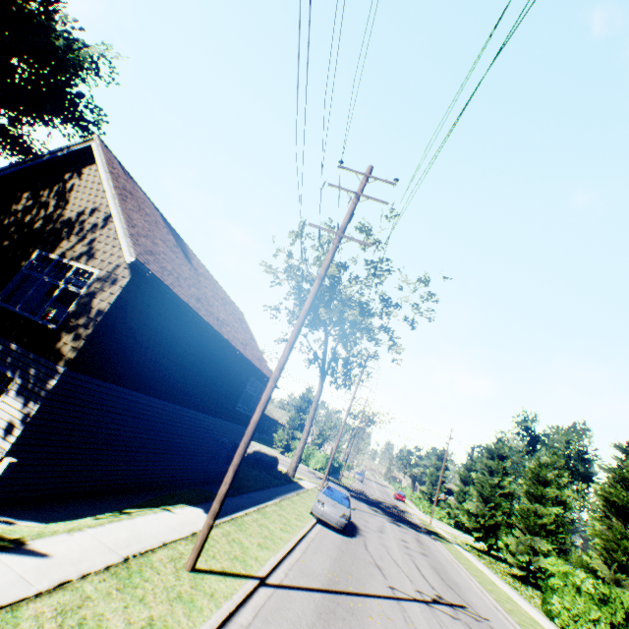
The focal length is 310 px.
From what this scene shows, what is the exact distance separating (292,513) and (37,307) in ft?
103

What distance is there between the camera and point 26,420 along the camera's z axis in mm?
7883

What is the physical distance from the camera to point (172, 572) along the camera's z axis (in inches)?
242

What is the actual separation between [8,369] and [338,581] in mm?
11293

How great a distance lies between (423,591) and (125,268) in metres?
15.8

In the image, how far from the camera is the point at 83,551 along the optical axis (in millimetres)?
5605

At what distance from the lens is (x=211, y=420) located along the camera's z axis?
53.5ft

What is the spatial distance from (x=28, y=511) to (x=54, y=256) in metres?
7.41

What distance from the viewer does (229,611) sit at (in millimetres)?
5711

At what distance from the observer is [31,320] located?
9242 millimetres

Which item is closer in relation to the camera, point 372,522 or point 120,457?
point 120,457

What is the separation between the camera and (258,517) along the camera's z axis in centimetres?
1191

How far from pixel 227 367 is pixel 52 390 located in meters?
8.39

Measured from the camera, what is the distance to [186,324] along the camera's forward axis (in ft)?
40.4

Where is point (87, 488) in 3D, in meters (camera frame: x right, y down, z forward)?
(-7.33, 5.64, 10.17)

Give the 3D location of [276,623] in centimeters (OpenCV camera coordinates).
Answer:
(-74, 608, 618)

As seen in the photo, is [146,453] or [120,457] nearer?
[120,457]

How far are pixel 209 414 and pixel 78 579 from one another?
11.2 m

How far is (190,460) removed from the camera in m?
15.5

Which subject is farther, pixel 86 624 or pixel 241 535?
pixel 241 535

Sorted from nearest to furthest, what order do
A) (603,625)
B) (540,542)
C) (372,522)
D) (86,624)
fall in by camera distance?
(86,624)
(603,625)
(372,522)
(540,542)

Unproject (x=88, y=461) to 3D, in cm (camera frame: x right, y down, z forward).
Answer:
(-710, 462, 990)

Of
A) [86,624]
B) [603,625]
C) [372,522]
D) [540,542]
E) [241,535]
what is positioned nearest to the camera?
[86,624]
